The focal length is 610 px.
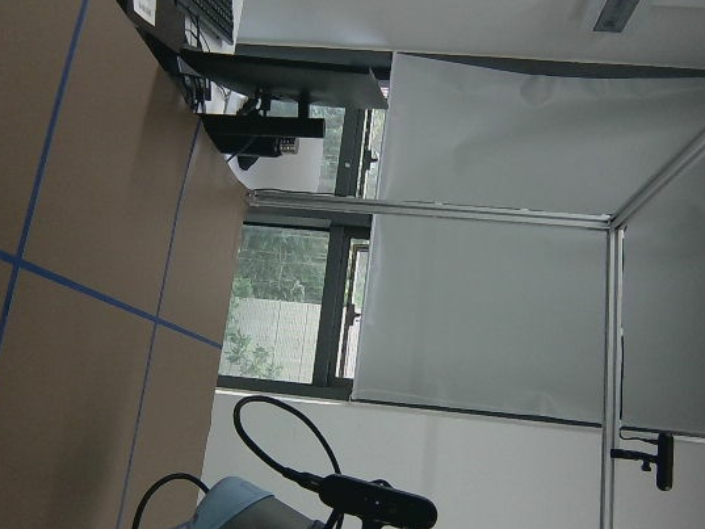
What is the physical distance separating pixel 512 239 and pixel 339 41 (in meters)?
1.307

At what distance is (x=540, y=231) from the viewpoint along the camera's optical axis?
9.106 ft

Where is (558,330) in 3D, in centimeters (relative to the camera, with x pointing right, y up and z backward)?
(91.1, -29.0, -266.9)

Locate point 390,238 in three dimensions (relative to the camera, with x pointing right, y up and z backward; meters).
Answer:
(0.177, 0.121, -2.822)

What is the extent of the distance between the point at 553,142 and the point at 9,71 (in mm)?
2704

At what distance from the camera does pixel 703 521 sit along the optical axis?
2405 mm

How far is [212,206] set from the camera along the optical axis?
130.0 centimetres

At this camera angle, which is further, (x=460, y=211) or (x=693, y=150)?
(x=460, y=211)

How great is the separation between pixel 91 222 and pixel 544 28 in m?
2.532

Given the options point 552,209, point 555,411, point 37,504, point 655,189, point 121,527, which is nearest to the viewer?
point 37,504

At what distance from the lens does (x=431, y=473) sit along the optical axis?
2492 mm

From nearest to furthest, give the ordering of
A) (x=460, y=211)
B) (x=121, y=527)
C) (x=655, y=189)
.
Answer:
1. (x=121, y=527)
2. (x=655, y=189)
3. (x=460, y=211)

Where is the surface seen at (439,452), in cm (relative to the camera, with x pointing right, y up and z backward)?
(36.1, -78.3, -251.1)

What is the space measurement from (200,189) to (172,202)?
0.128 meters

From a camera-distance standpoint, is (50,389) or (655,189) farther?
(655,189)

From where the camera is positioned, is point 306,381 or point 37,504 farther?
point 306,381

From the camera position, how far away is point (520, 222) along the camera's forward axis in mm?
1476

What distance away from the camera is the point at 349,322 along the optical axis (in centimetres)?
295.6

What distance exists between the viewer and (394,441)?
2.536m

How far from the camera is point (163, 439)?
115.0 centimetres

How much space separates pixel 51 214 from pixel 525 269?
2.299 meters

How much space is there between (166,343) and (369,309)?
1.687 metres

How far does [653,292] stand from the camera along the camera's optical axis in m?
2.713
